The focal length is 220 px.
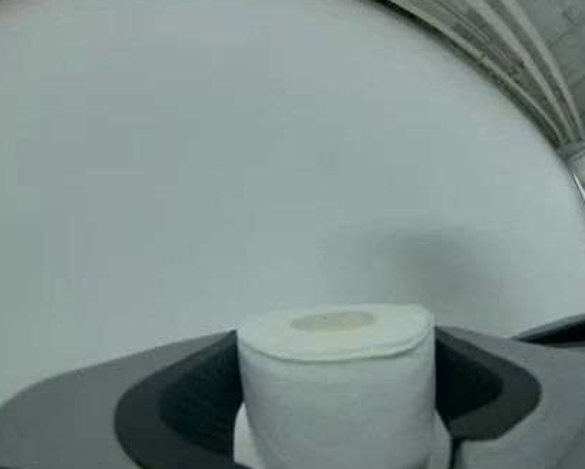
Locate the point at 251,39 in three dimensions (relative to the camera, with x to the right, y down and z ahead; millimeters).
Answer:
(-80, -313, 285)

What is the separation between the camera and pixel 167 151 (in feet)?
0.647

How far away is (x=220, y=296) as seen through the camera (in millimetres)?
170

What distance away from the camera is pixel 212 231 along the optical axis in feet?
0.606

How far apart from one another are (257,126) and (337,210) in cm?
13.0

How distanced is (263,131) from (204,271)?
0.159 metres

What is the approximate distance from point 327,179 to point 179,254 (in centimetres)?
16.0

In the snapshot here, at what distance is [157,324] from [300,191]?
17.2 cm

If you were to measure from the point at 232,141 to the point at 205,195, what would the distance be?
0.224 ft

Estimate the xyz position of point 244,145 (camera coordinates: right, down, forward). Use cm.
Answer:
(-5.2, -9.2, 21.9)

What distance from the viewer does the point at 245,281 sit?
0.178 metres

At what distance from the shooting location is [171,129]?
0.206 metres

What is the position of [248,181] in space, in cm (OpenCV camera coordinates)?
(-4.3, -5.0, 20.7)

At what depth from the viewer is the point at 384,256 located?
0.706 feet

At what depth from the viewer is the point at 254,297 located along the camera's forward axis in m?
0.176

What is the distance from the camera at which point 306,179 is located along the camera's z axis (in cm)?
22.3

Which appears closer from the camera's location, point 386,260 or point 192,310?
point 192,310

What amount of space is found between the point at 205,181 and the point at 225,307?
113 mm

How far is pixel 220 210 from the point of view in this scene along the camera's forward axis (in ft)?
0.629
